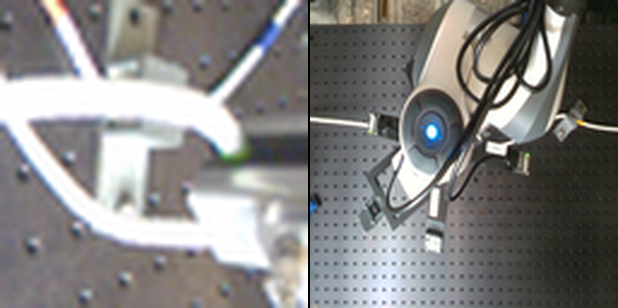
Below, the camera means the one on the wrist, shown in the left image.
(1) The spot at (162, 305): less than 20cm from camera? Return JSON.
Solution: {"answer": false}
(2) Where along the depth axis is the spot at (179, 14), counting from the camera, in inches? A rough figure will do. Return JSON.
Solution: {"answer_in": 13}
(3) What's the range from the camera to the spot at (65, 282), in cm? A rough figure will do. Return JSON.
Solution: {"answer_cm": 27}
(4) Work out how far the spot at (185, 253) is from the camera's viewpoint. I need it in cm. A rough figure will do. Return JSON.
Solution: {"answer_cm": 32}
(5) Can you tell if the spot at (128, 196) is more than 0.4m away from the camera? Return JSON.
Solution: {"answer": false}
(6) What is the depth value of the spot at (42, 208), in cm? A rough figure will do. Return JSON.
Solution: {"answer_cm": 26}
